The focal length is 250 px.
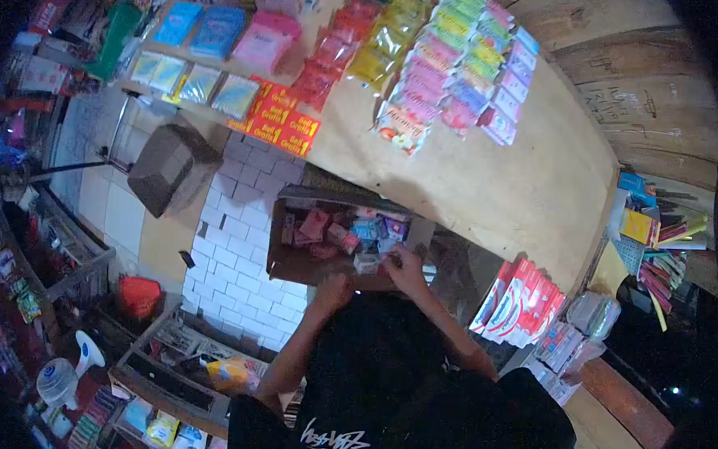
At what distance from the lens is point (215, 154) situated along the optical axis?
3.699 ft

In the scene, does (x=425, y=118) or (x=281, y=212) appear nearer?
(x=425, y=118)

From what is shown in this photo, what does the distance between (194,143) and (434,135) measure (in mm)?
1190

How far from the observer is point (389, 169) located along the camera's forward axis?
0.488 m

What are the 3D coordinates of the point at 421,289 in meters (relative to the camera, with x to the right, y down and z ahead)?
(0.130, 0.134, 0.494)

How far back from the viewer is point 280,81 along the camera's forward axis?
0.405 m

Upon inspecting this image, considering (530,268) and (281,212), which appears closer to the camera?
(530,268)

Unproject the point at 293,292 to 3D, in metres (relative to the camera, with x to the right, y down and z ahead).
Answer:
(-0.382, 0.402, 1.400)

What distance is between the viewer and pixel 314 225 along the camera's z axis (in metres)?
0.747

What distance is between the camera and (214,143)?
1.109 metres

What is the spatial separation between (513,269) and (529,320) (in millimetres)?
185

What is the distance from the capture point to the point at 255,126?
0.427 meters

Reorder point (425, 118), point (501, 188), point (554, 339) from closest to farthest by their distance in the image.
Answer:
1. point (425, 118)
2. point (501, 188)
3. point (554, 339)

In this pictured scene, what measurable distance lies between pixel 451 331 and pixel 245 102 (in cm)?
59.0

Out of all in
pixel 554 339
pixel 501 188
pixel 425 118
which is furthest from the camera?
pixel 554 339

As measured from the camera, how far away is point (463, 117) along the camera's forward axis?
17.65 inches

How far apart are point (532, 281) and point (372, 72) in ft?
2.232

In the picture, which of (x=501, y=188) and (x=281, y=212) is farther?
(x=281, y=212)

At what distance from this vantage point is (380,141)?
473 millimetres

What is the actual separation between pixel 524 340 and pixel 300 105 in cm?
88.6

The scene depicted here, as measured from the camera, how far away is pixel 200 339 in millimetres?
1114

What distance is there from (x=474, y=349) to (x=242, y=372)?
44.74 inches

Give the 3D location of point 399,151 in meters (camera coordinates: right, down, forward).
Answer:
(0.082, -0.145, 0.483)
